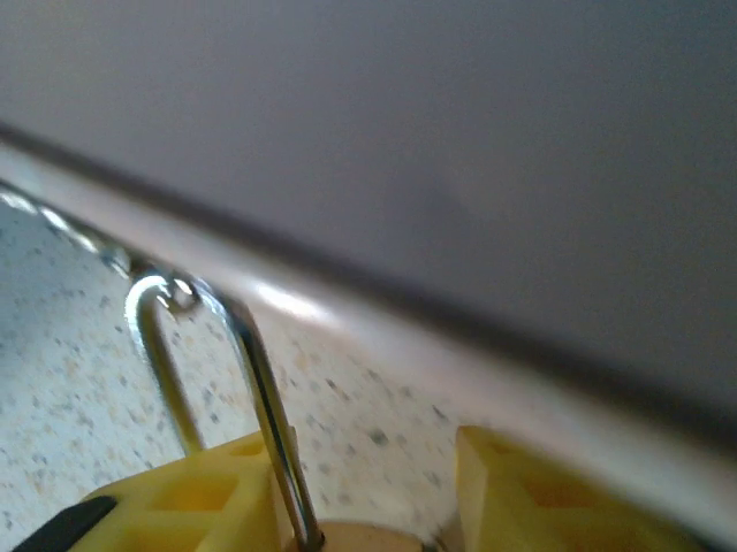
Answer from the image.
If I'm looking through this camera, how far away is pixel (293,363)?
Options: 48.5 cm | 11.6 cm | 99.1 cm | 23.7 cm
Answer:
11.6 cm
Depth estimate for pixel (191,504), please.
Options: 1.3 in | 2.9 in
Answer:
2.9 in
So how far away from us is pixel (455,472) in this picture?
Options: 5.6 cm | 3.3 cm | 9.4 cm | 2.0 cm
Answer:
9.4 cm
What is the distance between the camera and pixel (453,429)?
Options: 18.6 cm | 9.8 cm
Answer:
9.8 cm
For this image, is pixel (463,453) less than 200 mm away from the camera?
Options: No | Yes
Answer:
Yes
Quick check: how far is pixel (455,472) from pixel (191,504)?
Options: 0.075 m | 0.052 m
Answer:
0.052 m
